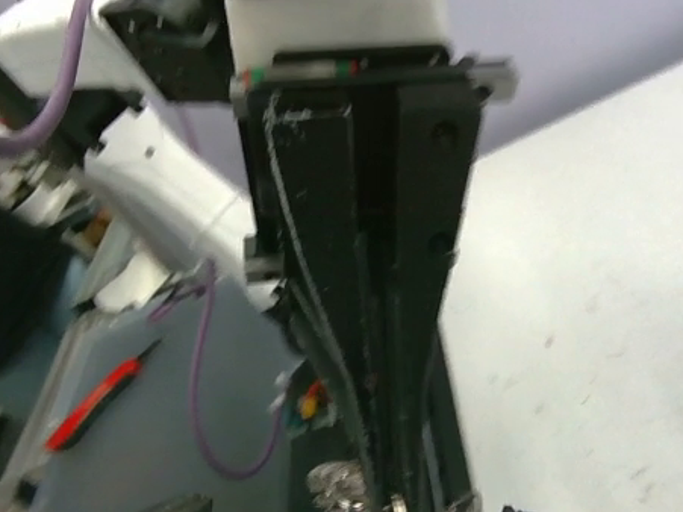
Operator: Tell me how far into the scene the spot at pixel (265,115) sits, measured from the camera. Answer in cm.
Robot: About 14.9 cm.
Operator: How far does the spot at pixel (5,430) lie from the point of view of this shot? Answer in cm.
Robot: About 270.9 cm.
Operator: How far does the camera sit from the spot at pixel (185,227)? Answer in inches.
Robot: About 19.2 in.
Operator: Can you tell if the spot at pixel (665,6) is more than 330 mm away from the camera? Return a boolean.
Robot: True
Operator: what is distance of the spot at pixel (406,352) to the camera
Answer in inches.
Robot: About 6.5 in.
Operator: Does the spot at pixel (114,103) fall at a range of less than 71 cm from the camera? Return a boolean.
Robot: True
